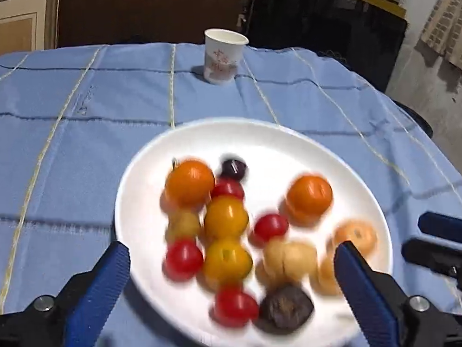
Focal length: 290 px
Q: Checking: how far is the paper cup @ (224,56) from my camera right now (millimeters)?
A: 436 mm
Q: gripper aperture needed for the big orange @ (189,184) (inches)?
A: 1.5 in
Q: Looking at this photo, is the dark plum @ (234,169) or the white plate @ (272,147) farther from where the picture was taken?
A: the white plate
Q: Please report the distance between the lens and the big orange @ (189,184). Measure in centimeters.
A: 23.1 cm
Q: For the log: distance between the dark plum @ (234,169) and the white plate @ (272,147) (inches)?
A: 3.2 in
